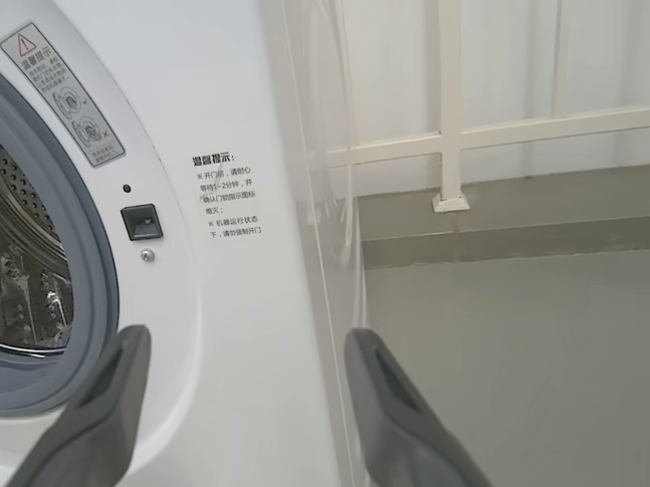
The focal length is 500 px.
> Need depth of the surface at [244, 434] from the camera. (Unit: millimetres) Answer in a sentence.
In this image, the depth of the surface at [244, 434] is roughly 329 mm.
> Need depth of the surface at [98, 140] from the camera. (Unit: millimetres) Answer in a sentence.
In this image, the depth of the surface at [98, 140] is roughly 257 mm.
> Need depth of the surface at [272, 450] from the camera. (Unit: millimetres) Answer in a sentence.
In this image, the depth of the surface at [272, 450] is roughly 334 mm.
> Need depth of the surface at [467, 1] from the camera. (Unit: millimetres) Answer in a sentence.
In this image, the depth of the surface at [467, 1] is roughly 982 mm.
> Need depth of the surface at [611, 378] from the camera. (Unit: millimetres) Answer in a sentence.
In this image, the depth of the surface at [611, 378] is roughly 748 mm.
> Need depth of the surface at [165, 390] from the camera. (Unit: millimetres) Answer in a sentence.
In this image, the depth of the surface at [165, 390] is roughly 339 mm.
